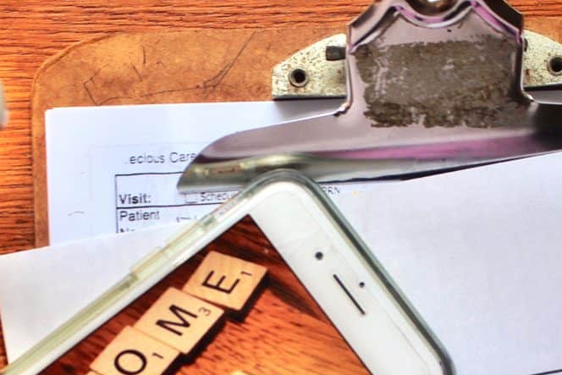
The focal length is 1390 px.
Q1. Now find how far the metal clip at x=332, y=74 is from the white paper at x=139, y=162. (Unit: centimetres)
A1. 5.6 centimetres

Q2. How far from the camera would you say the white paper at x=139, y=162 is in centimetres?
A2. 36.2 centimetres

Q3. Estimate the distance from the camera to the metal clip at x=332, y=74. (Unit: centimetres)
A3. 36.4 centimetres

